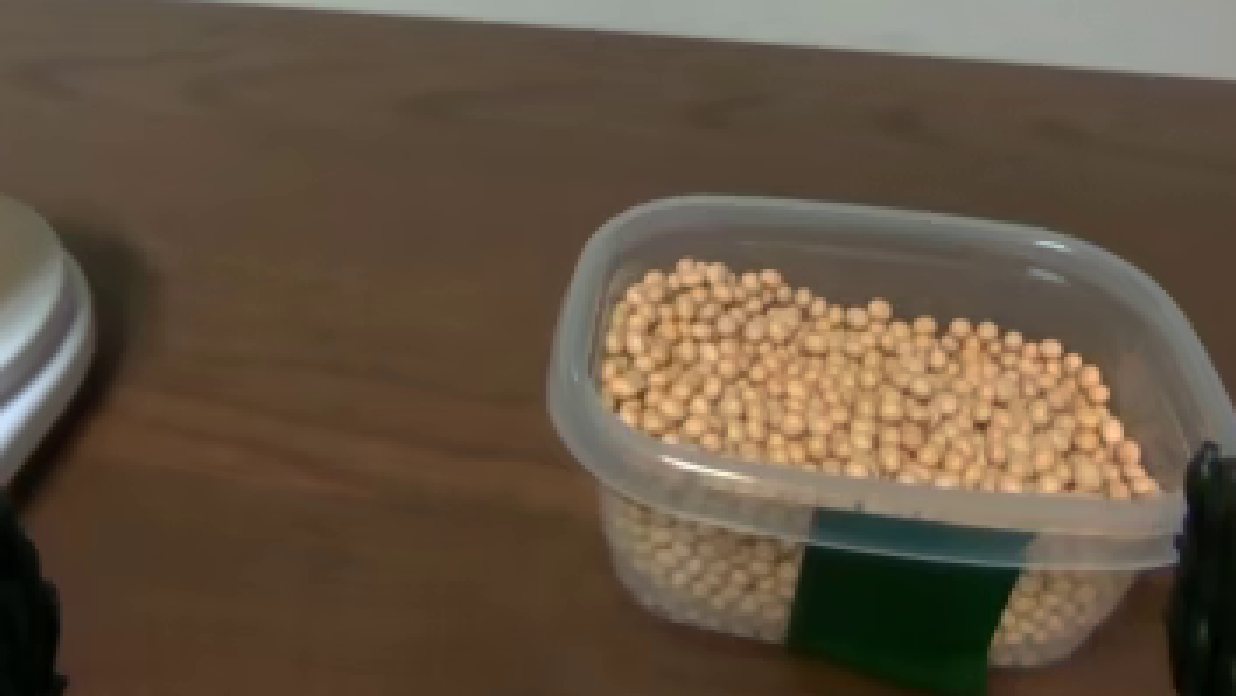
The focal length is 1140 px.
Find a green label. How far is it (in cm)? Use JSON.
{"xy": [894, 617], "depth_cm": 26.4}
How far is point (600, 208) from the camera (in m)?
0.467
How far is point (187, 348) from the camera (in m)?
0.381
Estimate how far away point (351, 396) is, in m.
0.363
